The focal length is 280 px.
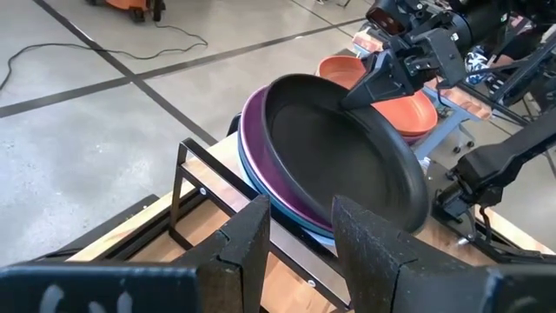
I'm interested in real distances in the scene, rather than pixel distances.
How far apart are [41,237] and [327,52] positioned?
3548mm

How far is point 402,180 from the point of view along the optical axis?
1.012 feet

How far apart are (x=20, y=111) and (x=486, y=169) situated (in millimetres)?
1949

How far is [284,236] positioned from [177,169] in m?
0.123

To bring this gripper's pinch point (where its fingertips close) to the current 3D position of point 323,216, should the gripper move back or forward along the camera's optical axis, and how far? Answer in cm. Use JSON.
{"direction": "forward", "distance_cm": 11.5}

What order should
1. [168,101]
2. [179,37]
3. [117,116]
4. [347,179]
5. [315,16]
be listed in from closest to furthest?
[347,179] < [117,116] < [168,101] < [179,37] < [315,16]

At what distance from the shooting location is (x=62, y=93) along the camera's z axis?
1.604 metres

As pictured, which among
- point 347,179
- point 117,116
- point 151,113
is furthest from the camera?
point 151,113

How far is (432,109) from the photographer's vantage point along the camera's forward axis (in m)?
0.436

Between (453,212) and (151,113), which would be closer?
(453,212)

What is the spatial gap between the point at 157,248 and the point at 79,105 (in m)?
1.635

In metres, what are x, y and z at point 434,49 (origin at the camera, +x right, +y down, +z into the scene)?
(0.140, -0.099, 0.252)

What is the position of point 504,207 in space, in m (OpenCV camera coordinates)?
(1.973, 0.424, 2.446)

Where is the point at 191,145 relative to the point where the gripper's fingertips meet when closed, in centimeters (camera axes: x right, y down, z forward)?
(-8.9, -3.1, 14.3)

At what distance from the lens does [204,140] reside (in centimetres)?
176.2

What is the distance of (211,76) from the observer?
2.346 metres

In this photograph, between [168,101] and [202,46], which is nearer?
[168,101]

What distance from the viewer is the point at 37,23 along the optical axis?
197.4 cm

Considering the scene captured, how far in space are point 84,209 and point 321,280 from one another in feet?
4.258

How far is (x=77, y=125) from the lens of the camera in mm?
1489

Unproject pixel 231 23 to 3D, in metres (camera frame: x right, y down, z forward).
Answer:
(-0.572, -1.610, 3.316)

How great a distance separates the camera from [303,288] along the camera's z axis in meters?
0.391

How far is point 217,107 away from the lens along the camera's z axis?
6.761 feet

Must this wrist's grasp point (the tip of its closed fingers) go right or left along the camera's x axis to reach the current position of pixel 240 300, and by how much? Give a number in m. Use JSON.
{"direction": "left", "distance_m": 0.018}

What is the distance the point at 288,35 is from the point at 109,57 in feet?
7.556

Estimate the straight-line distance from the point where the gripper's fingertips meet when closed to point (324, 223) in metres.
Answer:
0.124
